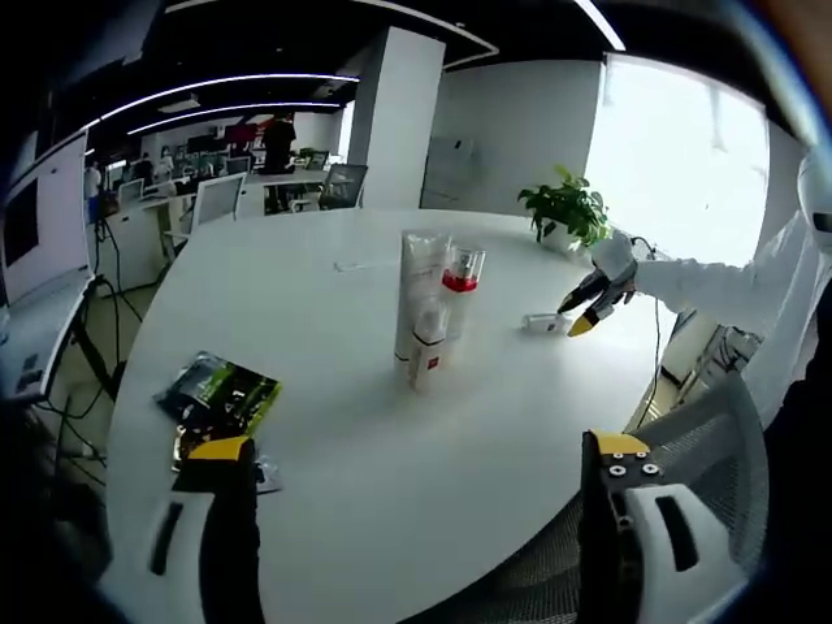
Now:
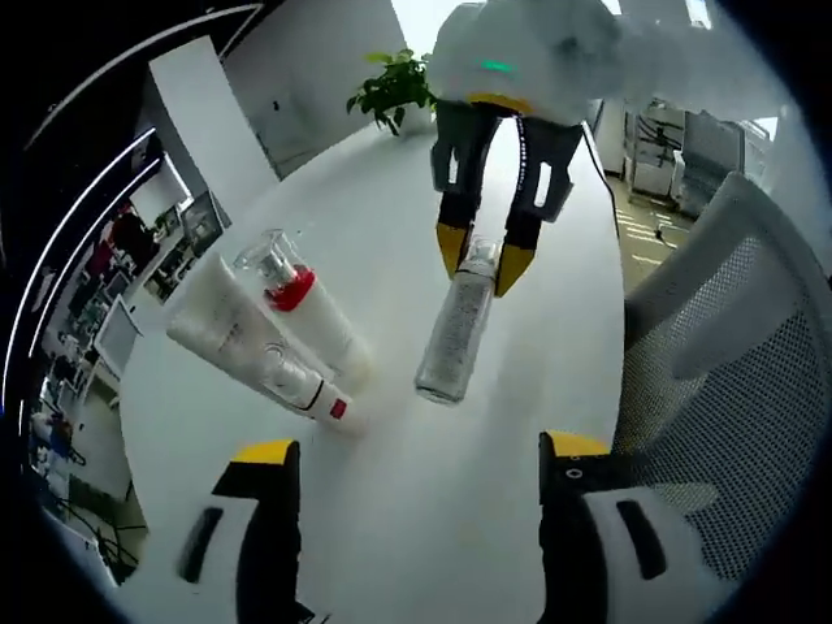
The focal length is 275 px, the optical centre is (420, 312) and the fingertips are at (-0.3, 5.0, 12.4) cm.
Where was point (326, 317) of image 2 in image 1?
[463, 312]
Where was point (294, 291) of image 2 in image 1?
[461, 284]
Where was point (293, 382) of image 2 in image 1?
[435, 323]
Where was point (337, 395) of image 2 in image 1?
[438, 355]
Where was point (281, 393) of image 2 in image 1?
[421, 323]
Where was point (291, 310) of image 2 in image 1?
[453, 291]
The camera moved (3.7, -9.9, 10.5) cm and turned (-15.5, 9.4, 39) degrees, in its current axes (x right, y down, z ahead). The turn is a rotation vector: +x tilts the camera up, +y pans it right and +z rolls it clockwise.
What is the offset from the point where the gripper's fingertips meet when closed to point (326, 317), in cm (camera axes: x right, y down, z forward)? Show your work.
Same point in image 1: (463, 312)
Lens distortion: small
Corrected for the turn = (463, 312) rotated by (15.5, -9.4, -39) degrees = (387, 228)
Disparity in y = 228 - 317 = -89 px
Pixels from centre = 228 - 312 = -84 px
Depth = (focal length · move down - pixels from centre · move ahead) / disparity = (275 · (-9.9) - (-84) · 10.5) / (-89) = (-2722.5 - (-882)) / (-89) = -1840.5 / (-89) = 20.7 cm
Right of the camera ≈ -7.3 cm
Down from the camera ≈ 0.4 cm
From the fingertips = (right, down, depth) - fingertips = (-7.3, 0.4, 20.7) - (-0.3, 5.0, 12.4) = (-7.0, -4.6, 8.3) cm
Is that point where the fingertips would close? no
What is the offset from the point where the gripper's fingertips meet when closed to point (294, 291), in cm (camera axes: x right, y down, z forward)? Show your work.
Same point in image 1: (461, 284)
Lens distortion: small
Corrected for the turn = (461, 284) rotated by (15.5, -9.4, -39) degrees = (366, 205)
Disparity in y = 205 - 291 = -86 px
Pixels from centre = 205 - 312 = -107 px
Depth = (focal length · move down - pixels from centre · move ahead) / disparity = (275 · (-9.9) - (-107) · 10.5) / (-86) = (-2722.5 - (-1123.5)) / (-86) = -1599 / (-86) = 18.6 cm
Right of the camera ≈ -9.2 cm
Down from the camera ≈ -1.5 cm
From the fingertips = (right, down, depth) - fingertips = (-9.2, -1.5, 18.6) - (-0.3, 5.0, 12.4) = (-8.9, -6.5, 6.2) cm
Is that point where the fingertips would close? no
